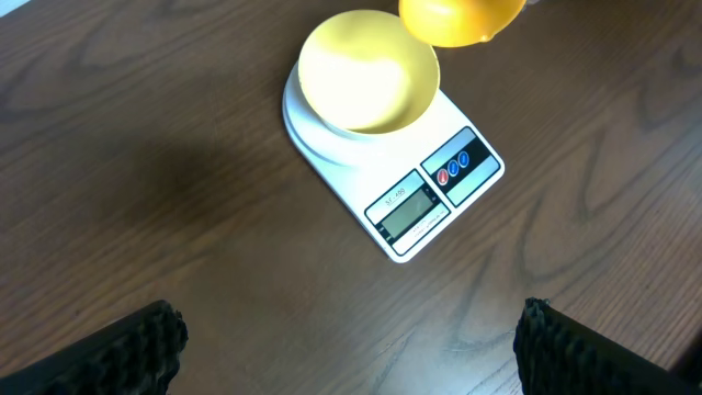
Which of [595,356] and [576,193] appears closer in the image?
[595,356]

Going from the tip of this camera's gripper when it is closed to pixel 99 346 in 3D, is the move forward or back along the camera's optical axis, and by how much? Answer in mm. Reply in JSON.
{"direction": "back", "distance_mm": 26}

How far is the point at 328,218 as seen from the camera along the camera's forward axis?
13.77 inches

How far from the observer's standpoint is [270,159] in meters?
0.36

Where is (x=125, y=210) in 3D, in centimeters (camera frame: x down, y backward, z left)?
(1.2, -33.9, 21.9)

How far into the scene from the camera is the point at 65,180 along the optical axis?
342 mm

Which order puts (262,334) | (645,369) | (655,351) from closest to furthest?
(645,369), (262,334), (655,351)

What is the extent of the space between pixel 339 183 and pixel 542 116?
24.4cm

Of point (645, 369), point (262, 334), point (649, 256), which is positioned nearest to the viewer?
point (645, 369)

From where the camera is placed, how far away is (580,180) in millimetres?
379

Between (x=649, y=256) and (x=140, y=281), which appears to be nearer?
(x=140, y=281)

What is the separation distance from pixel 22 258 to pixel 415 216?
363 millimetres

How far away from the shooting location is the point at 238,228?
34.1 cm

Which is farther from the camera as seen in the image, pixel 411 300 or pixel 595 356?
pixel 411 300

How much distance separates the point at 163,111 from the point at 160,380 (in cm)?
34.1

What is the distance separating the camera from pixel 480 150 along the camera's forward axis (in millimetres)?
359

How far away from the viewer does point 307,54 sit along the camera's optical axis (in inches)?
11.86

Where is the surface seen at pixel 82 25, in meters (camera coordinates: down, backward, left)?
(-0.187, -0.384, 0.295)

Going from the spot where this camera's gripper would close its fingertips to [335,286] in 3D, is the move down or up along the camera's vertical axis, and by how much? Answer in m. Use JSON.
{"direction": "down", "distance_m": 0.050}

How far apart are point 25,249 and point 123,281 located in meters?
0.10

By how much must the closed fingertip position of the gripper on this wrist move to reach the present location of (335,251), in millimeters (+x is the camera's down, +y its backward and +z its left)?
(18, -247, 17)

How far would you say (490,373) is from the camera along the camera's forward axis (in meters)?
0.33

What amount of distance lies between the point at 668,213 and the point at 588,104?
14.3 cm

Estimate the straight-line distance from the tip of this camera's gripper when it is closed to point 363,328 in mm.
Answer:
248

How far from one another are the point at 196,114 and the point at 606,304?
455 millimetres

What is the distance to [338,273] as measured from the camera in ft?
1.11

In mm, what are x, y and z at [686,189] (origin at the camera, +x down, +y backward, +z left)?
(-9, -386, -364)
